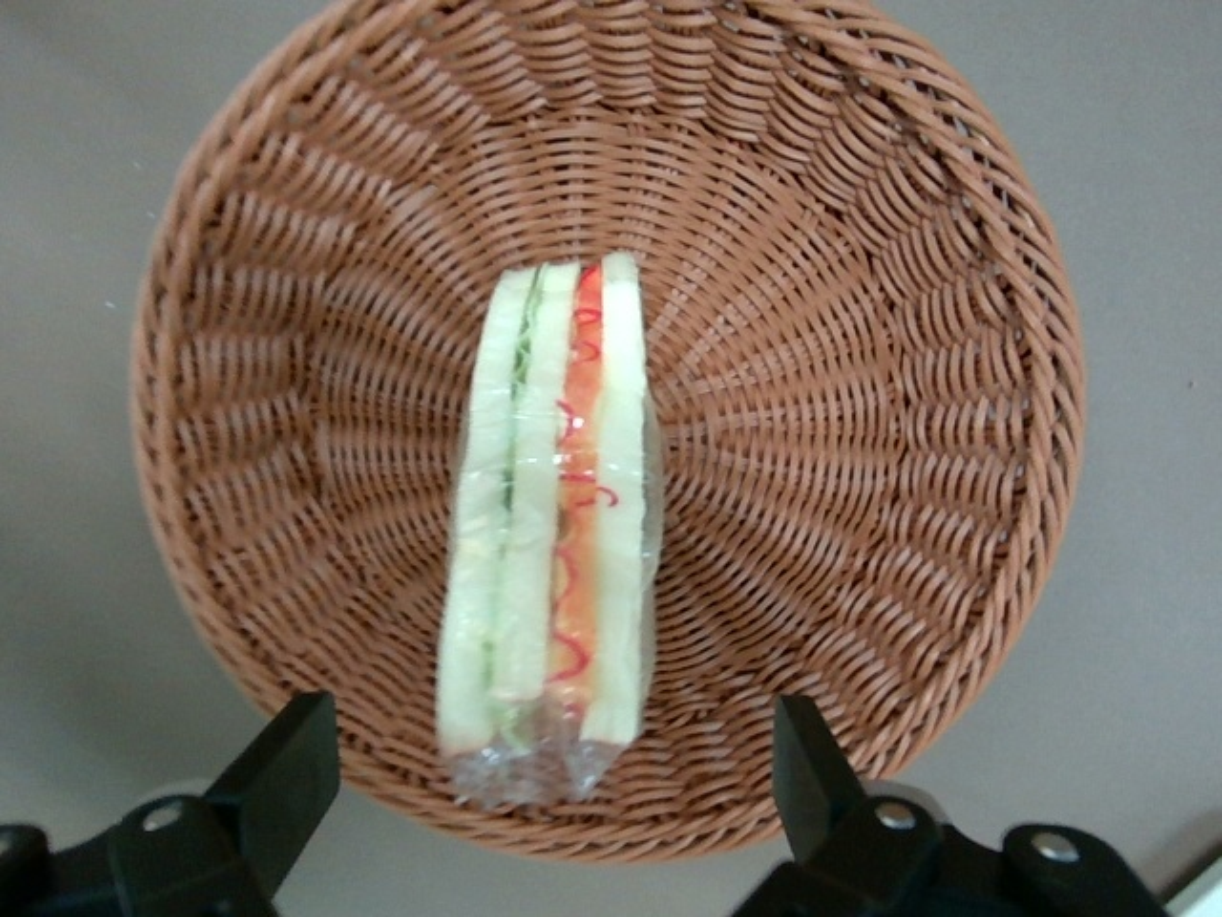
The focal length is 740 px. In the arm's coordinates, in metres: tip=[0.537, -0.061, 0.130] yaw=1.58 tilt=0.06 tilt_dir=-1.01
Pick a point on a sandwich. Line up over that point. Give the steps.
Sandwich: pixel (550, 554)
Where the gripper would land: (564, 692)
Error right in the image ≈ -0.005 m
Error up in the image ≈ 0.026 m
Image right, in the arm's axes = (cos(yaw), sin(yaw)) = (cos(1.58), sin(1.58)) = (-0.009, 1.000)
Image up, in the arm's axes = (-sin(yaw), cos(yaw)) = (-1.000, -0.009)
Move = error right * image right + error up * image up = -0.005 * (-0.009, 1.000) + 0.026 * (-1.000, -0.009) = (-0.026, -0.005) m
Target = tip + move = (0.537, -0.061) + (-0.026, -0.005) = (0.511, -0.066) m
Length of the move = sqrt((-0.026)^2 + (-0.005)^2) = 0.026 m
Lined up before moving (within 0.02 m)? 0.026 >= 0.02, so no
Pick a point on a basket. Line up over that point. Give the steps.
Basket: pixel (900, 438)
Where the gripper would land: (564, 692)
Error right in the image ≈ 0.108 m
Error up in the image ≈ 0.040 m
Image right, in the arm's axes = (cos(yaw), sin(yaw)) = (cos(1.58), sin(1.58)) = (-0.009, 1.000)
Image up, in the arm's axes = (-sin(yaw), cos(yaw)) = (-1.000, -0.009)
Move = error right * image right + error up * image up = 0.108 * (-0.009, 1.000) + 0.040 * (-1.000, -0.009) = (-0.041, 0.108) m
Target = tip + move = (0.537, -0.061) + (-0.041, 0.108) = (0.496, 0.047) m
Length of the move = sqrt((-0.041)^2 + 0.108^2) = 0.116 m
Lined up before moving (within 0.02 m)? 0.116 >= 0.02, so no
